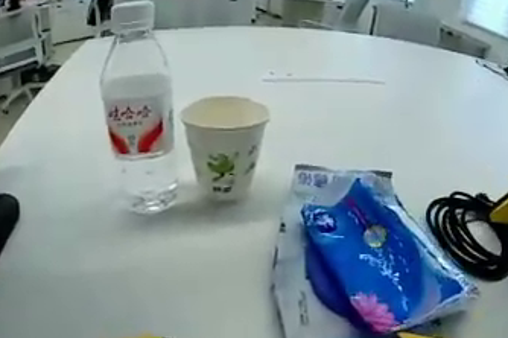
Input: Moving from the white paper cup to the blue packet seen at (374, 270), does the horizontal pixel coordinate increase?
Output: yes
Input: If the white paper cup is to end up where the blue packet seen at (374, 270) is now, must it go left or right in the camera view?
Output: right
